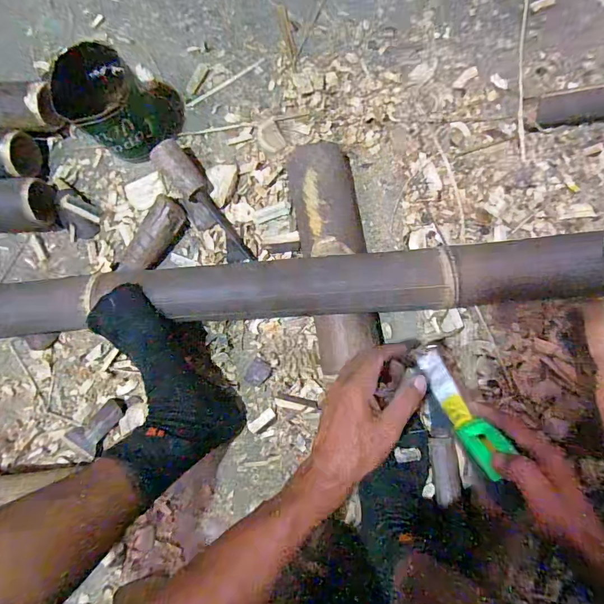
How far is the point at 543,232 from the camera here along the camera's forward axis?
1.733ft

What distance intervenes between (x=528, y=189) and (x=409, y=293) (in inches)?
9.14

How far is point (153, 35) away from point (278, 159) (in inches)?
10.45

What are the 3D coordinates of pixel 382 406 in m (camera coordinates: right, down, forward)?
(0.078, 0.101, 0.392)

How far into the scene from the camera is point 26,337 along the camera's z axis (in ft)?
1.982

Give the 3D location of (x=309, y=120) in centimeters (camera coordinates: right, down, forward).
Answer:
(1.0, -25.3, 56.4)

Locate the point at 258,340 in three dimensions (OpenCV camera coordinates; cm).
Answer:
(-6.1, 5.4, 56.6)

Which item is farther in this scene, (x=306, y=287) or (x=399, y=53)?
(x=399, y=53)

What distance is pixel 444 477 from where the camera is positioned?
51.4 centimetres

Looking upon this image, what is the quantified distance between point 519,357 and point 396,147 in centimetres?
32.3

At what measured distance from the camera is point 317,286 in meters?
0.493

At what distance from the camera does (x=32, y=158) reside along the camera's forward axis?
583 millimetres

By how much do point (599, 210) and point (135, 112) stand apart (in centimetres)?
61.1

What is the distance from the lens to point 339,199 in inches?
20.31

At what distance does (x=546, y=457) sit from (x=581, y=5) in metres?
0.594

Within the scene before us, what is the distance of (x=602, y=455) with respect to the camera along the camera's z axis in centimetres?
49.9

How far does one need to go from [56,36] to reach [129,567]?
782 millimetres

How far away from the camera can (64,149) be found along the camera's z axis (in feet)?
1.968

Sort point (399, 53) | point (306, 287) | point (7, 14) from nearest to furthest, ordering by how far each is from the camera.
point (306, 287)
point (399, 53)
point (7, 14)

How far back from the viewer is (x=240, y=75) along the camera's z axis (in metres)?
0.575

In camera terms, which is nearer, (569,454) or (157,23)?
(569,454)

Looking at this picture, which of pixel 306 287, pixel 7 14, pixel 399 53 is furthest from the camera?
pixel 7 14
